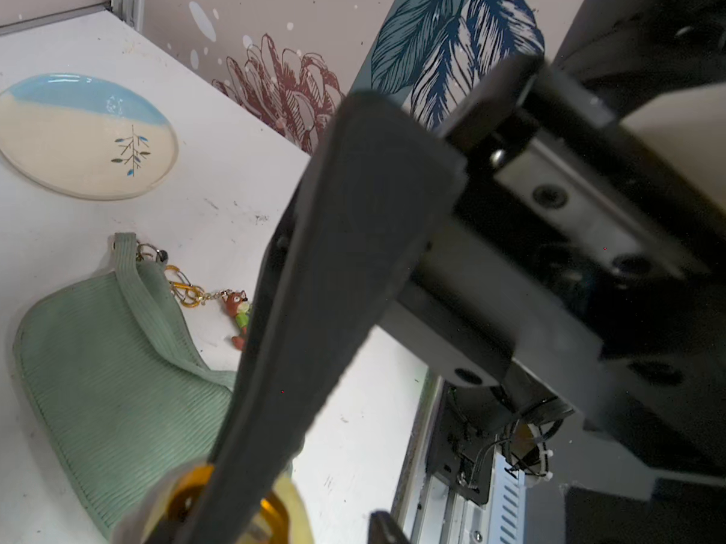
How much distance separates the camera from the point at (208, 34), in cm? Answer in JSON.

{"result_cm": 68.8}

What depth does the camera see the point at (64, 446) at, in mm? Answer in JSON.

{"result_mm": 252}

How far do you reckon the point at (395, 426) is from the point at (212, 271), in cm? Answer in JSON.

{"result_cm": 26.1}

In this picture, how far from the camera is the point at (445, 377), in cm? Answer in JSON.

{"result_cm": 11.3}

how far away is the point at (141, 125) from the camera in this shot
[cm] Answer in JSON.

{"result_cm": 50.3}

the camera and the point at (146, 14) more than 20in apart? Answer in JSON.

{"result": true}

